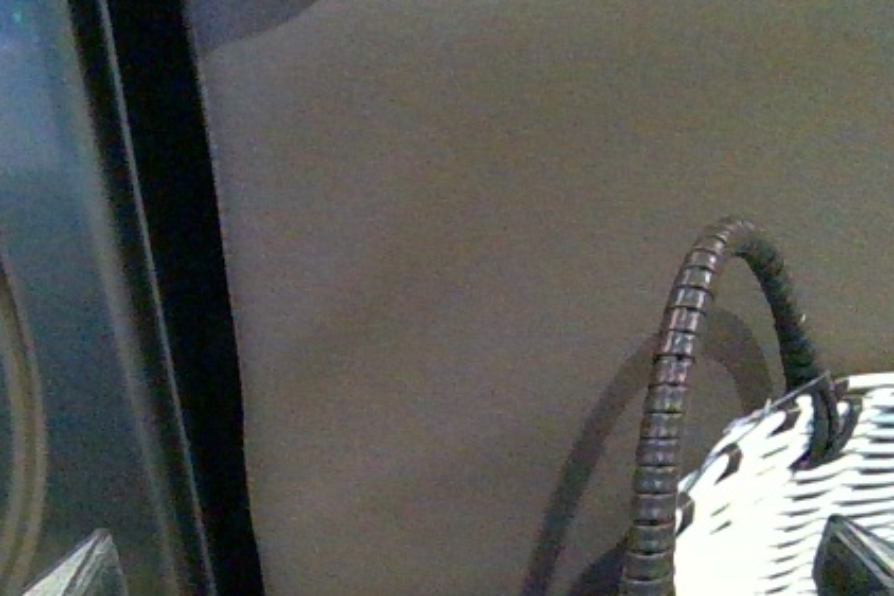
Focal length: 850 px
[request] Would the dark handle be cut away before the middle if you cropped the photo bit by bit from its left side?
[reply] No.
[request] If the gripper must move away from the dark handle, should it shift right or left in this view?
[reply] Left.
